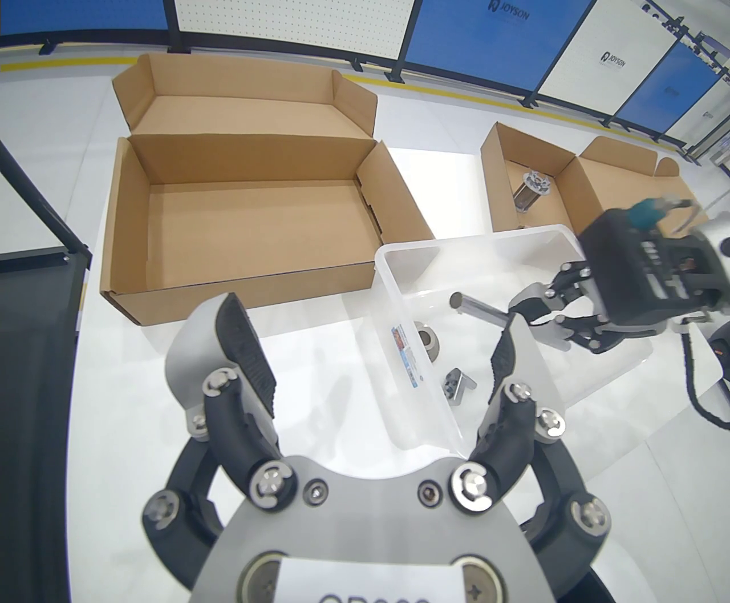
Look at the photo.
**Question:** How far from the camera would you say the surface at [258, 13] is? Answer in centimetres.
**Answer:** 134.8 cm

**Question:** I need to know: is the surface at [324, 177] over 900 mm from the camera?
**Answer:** nope

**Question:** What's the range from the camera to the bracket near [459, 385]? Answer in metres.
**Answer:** 0.295 m

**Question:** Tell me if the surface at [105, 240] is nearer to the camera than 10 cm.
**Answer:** nope

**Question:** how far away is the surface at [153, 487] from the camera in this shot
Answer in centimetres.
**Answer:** 21.8 cm

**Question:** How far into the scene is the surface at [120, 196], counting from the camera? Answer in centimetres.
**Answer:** 25.8 cm

